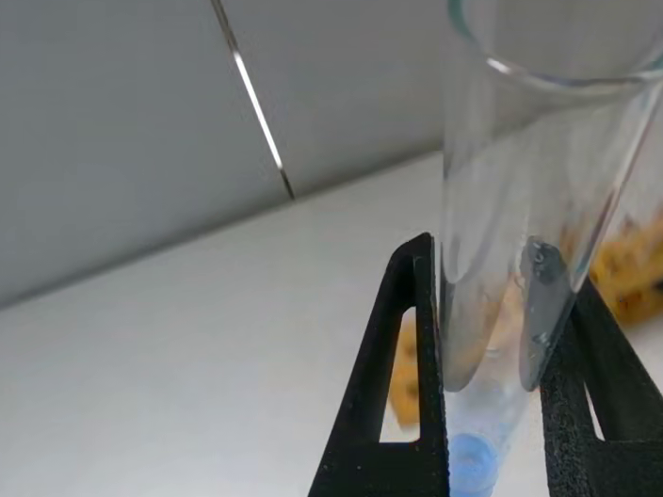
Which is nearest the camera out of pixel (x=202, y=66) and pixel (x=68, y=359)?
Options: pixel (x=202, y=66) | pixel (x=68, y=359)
pixel (x=202, y=66)
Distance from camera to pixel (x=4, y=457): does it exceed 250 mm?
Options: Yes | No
Yes
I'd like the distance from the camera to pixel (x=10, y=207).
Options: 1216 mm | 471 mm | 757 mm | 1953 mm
471 mm
